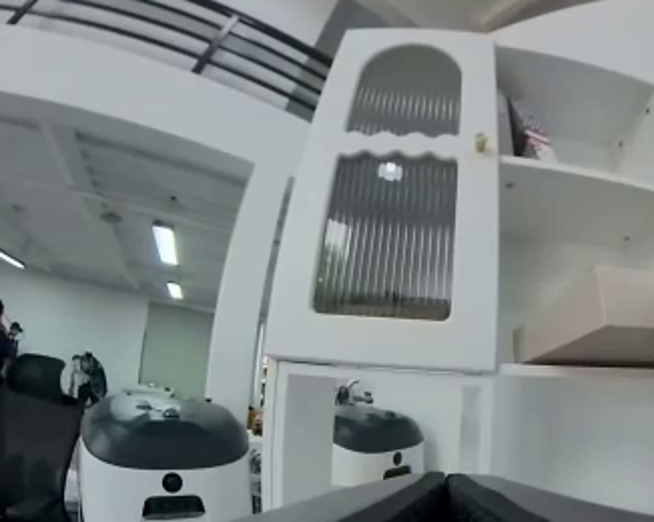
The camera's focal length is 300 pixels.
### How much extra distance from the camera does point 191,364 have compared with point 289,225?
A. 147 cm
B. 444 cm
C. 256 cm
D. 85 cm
B

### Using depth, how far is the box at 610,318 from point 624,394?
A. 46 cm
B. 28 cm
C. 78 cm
C

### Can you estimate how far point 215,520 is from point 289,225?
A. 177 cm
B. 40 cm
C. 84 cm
C

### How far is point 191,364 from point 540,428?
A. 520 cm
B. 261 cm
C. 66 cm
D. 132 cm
A

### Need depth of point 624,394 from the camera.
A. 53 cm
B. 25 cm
A

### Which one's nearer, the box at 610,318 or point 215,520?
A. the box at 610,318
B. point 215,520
A

